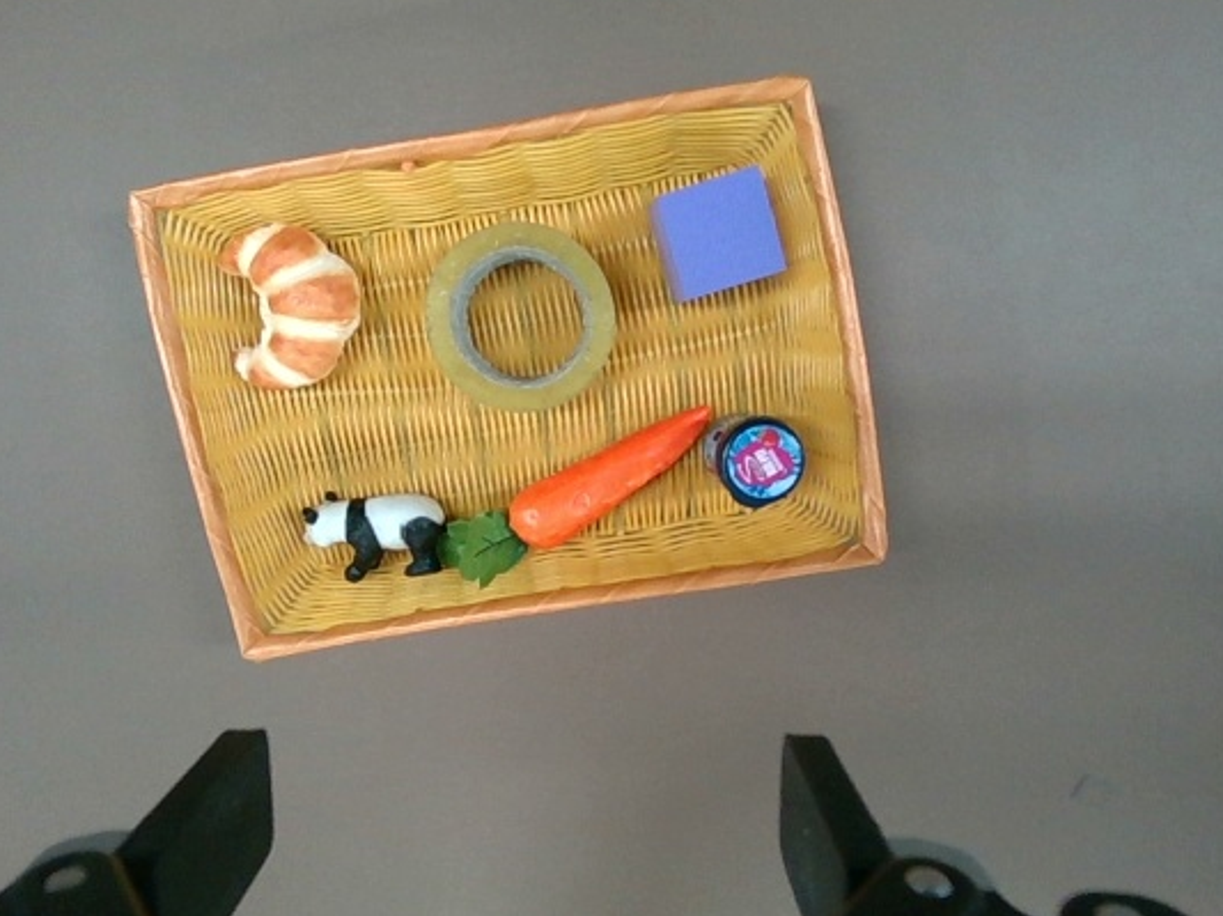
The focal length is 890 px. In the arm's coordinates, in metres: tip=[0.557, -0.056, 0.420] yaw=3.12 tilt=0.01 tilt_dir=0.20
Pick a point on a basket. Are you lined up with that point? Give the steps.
Basket: at (769, 345)
Going straight down, the gripper lands at: (574, 496)
Error right in the picture ≈ 0.125 m
Error up in the picture ≈ 0.092 m
Picture right, in the arm's axes = (cos(yaw), sin(yaw)) = (cos(3.12), sin(3.12)) = (-1.000, 0.022)
Picture up, in the arm's axes = (-sin(yaw), cos(yaw)) = (-0.022, -1.000)
Move = error right × picture right + error up × picture up = 0.125 × (-1.000, 0.022) + 0.092 × (-0.022, -1.000) = (-0.127, -0.089) m
New position = tip + move = (0.557, -0.056) + (-0.127, -0.089) = (0.430, -0.145) m
Length of the move = √((-0.127)² + (-0.089)²) = 0.155 m
Lined up (within 0.02 m)? 0.155 ≥ 0.02, so no
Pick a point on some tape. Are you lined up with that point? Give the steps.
Tape: at (515, 242)
Going straight down, the gripper lands at: (574, 496)
Error right in the picture ≈ -0.031 m
Error up in the picture ≈ 0.152 m
Picture right, in the arm's axes = (cos(yaw), sin(yaw)) = (cos(3.12), sin(3.12)) = (-1.000, 0.022)
Picture up, in the arm's axes = (-sin(yaw), cos(yaw)) = (-0.022, -1.000)
Move = error right × picture right + error up × picture up = -0.031 × (-1.000, 0.022) + 0.152 × (-0.022, -1.000) = (0.028, -0.153) m
New position = tip + move = (0.557, -0.056) + (0.028, -0.153) = (0.585, -0.209) m
Length of the move = √(0.028² + (-0.153)²) = 0.156 m
Lined up (within 0.02 m)? 0.156 ≥ 0.02, so no
